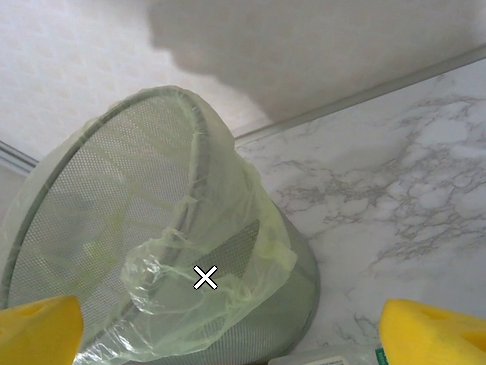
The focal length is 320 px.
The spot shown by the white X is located 11.0 centimetres from the end effector's fingertips.
